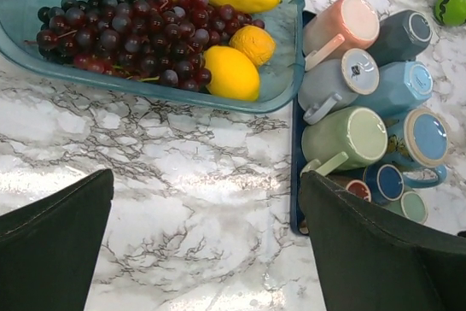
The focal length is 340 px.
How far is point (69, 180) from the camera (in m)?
0.383
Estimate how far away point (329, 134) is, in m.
0.451
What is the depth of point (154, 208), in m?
0.412
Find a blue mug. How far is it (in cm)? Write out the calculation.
Pixel: (417, 133)
Endpoints: (387, 146), (447, 149)
Span in pixels = √((447 − 387)² + (149 − 146)²) = 60 px
True span ≈ 8.0 cm
Distance = focal length × true span ÷ span in pixels = 340 × 8.0 ÷ 60 = 45.3 cm
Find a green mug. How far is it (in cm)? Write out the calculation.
Pixel: (347, 140)
Endpoints: (302, 148), (385, 130)
Span in pixels = √((385 − 302)² + (148 − 130)²) = 85 px
True span ≈ 11.5 cm
Distance = focal length × true span ÷ span in pixels = 340 × 11.5 ÷ 85 = 46.0 cm
